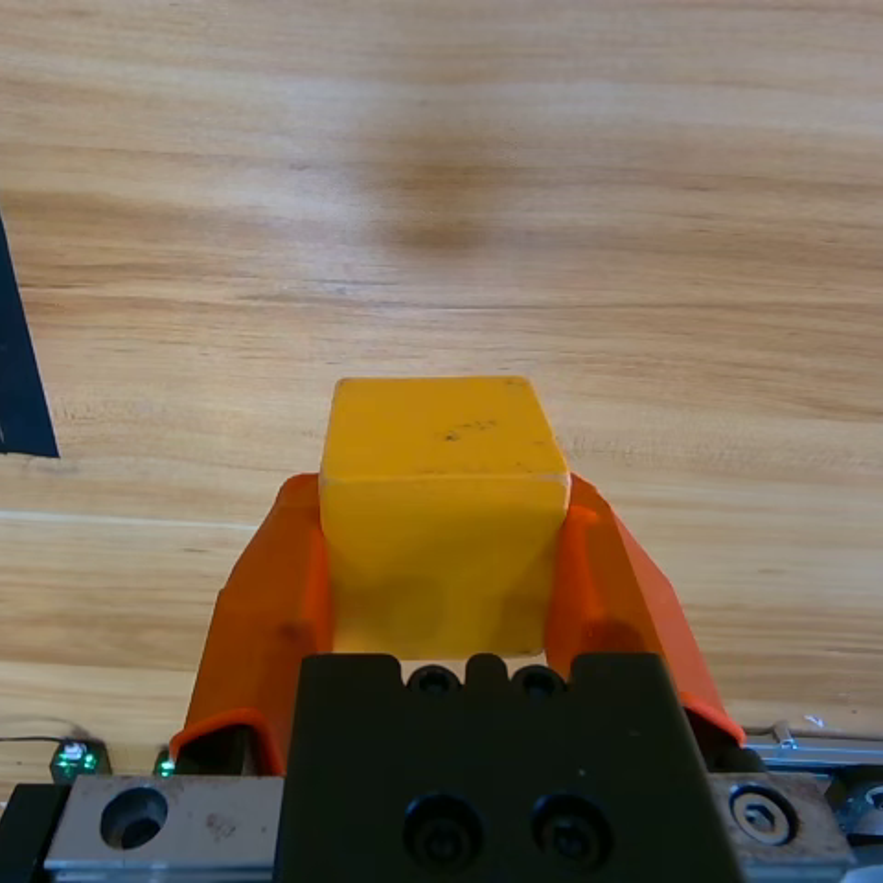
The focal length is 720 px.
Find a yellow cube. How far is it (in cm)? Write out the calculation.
Position in the image: (444, 477)
Edges: (322, 517), (563, 517)
Apparent size = 563 − 322 = 241 px
Actual size ≈ 4.0 cm
Depth = focal length × actual size / apparent size = 720 × 4.0 / 241 = 12.0 cm
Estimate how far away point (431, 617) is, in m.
0.131
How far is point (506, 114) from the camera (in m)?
0.201
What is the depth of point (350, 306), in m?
0.235
